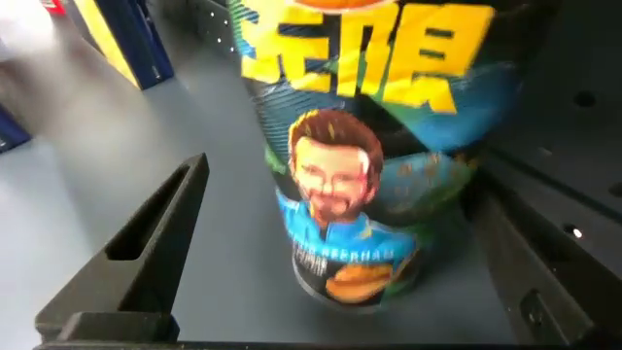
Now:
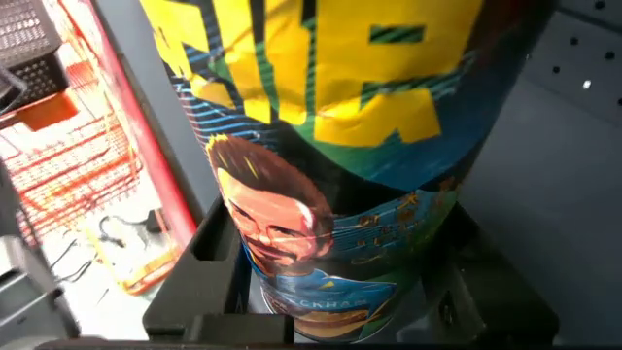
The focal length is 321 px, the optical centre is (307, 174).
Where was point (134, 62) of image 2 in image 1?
out of view
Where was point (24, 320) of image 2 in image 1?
out of view
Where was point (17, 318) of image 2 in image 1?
out of view
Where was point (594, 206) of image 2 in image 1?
out of view
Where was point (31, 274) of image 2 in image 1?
out of view
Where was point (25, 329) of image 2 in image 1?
out of view
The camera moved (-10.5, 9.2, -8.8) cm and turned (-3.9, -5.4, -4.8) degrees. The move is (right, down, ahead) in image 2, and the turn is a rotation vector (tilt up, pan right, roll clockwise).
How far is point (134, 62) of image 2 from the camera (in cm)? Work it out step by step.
In image 1: out of view, so can't triangulate
Depth by eye ≈ 33.9 cm
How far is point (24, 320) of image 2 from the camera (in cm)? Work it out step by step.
In image 1: out of view, so can't triangulate
Depth by eye ≈ 34.3 cm
